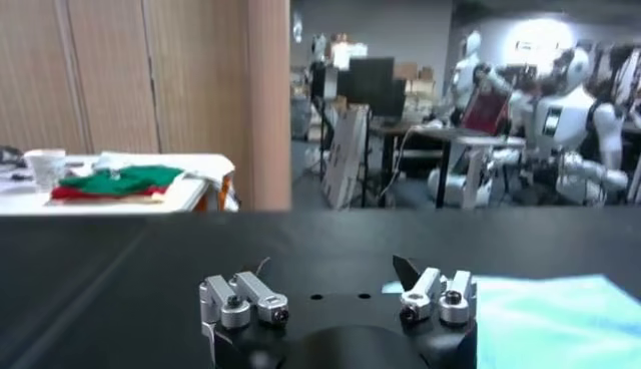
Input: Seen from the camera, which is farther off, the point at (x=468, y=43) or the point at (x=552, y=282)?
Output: the point at (x=468, y=43)
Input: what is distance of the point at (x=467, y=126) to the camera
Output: roughly 2.01 metres
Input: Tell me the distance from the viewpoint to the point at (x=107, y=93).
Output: roughly 1.72 metres
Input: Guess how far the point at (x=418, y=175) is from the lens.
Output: roughly 4.06 metres
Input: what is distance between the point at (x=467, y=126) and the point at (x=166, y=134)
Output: roughly 1.73 metres
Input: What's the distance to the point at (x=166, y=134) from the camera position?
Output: roughly 1.70 metres
